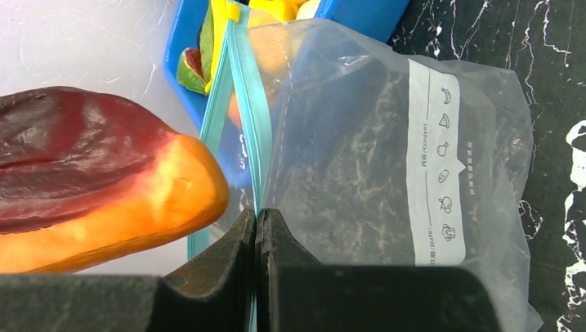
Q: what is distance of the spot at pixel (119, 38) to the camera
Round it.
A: 61 centimeters
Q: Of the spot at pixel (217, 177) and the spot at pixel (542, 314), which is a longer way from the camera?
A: the spot at pixel (542, 314)
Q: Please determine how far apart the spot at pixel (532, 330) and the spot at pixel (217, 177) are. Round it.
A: 28 centimeters
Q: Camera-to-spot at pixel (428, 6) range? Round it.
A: 38 centimeters
